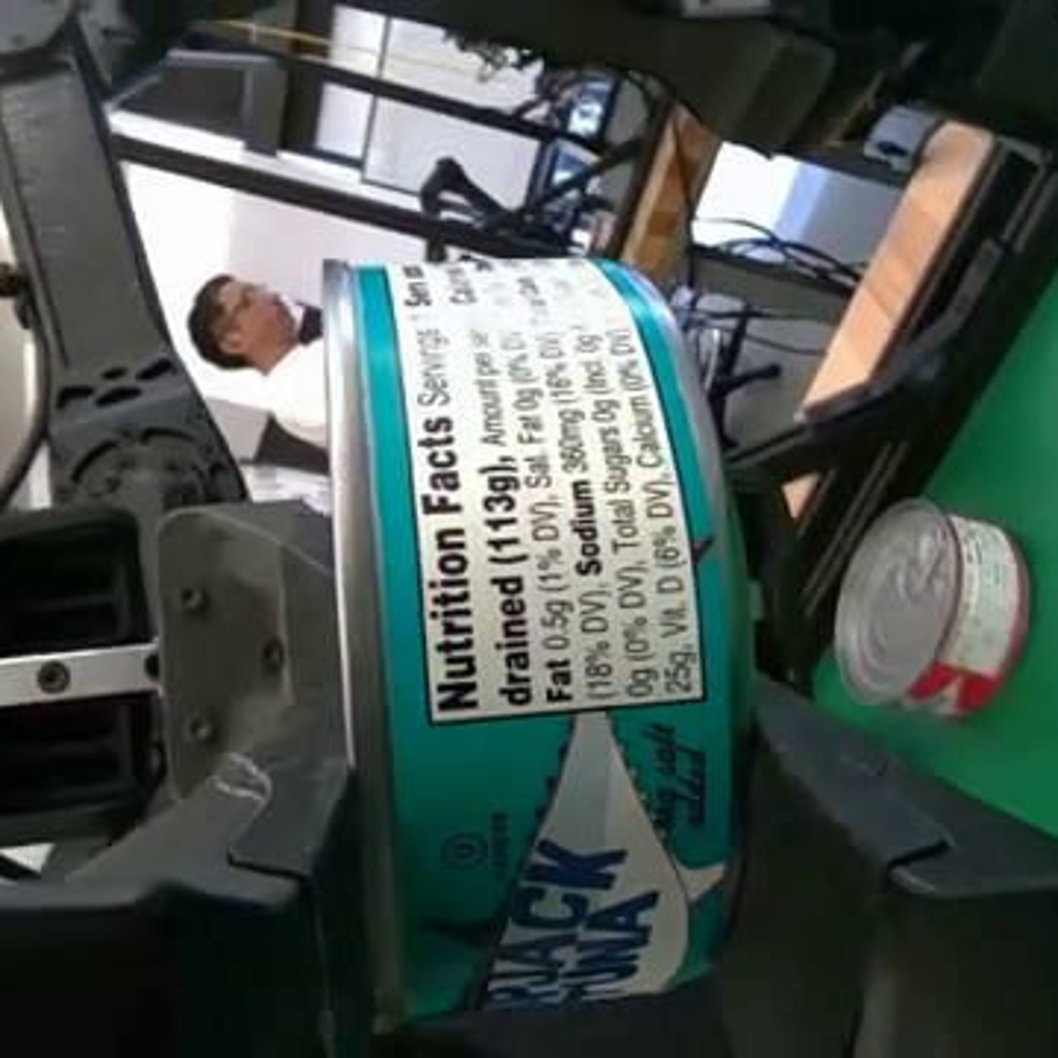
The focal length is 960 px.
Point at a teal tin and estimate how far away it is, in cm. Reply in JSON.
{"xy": [545, 601], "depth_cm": 7.7}
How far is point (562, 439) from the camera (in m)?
0.08
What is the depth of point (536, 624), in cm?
7.6
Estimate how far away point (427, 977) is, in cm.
8.0
